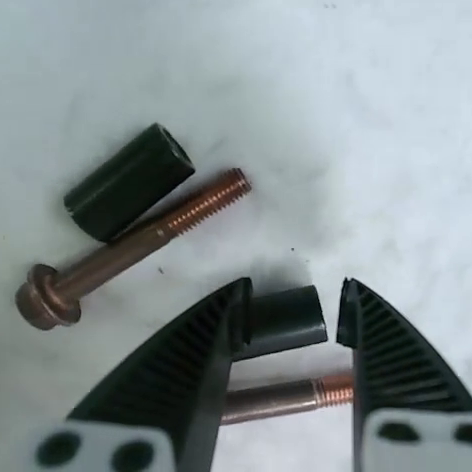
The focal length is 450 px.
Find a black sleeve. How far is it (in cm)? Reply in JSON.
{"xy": [287, 320], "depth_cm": 12.8}
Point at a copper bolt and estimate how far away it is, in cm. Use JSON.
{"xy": [282, 397], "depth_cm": 13.9}
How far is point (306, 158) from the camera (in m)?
0.14
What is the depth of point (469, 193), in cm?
14.0
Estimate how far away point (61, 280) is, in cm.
12.9
